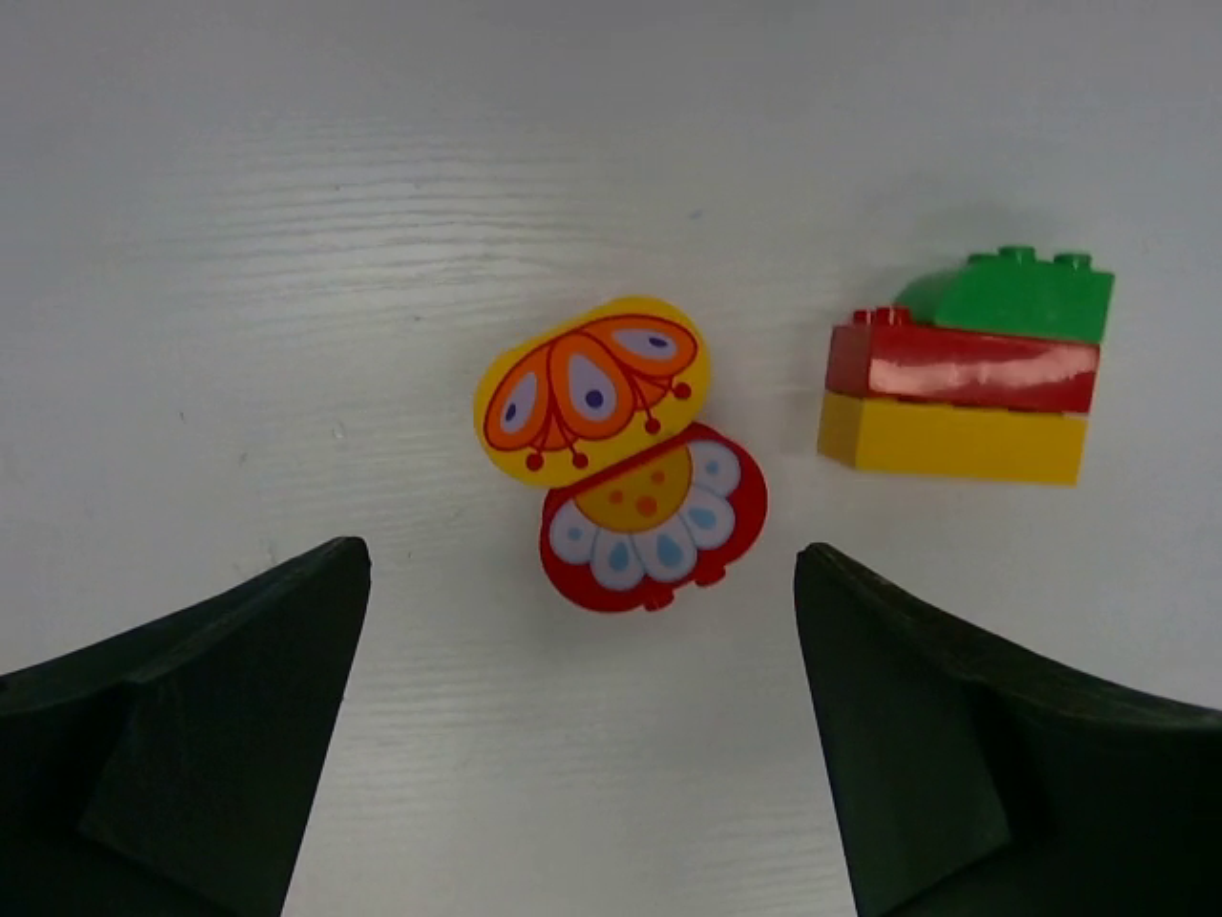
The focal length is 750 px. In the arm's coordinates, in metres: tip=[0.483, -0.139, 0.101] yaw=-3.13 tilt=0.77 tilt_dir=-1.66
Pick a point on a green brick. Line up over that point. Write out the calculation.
Green brick: at (1007, 291)
Going straight down, the gripper lands at: (564, 514)
Error right in the image ≈ 0.115 m
Error up in the image ≈ 0.059 m
Image right, in the arm's axes = (cos(yaw), sin(yaw)) = (cos(-3.13), sin(-3.13)) = (-1.000, -0.012)
Image up, in the arm's axes = (-sin(yaw), cos(yaw)) = (0.012, -1.000)
Move = error right × image right + error up × image up = 0.115 × (-1.000, -0.012) + 0.059 × (0.012, -1.000) = (-0.114, -0.060) m
Target = tip + move = (0.483, -0.139) + (-0.114, -0.060) = (0.369, -0.199) m
Length of the move = √((-0.114)² + (-0.060)²) = 0.129 m
Lined up to begin with (within 0.02 m)? 0.129 ≥ 0.02, so no
